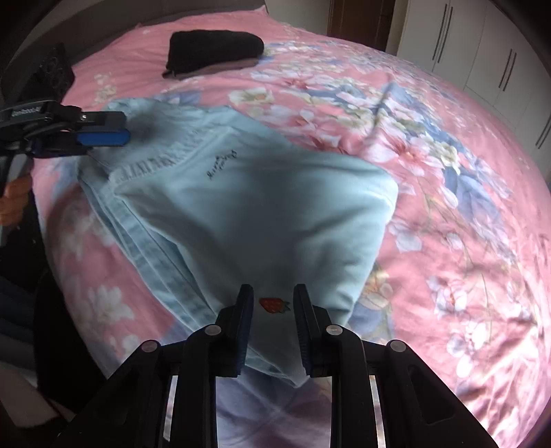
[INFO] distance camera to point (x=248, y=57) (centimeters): 38
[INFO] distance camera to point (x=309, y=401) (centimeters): 9
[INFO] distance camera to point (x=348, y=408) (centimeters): 4
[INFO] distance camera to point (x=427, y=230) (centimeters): 17
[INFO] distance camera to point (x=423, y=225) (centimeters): 17
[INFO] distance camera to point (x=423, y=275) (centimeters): 14
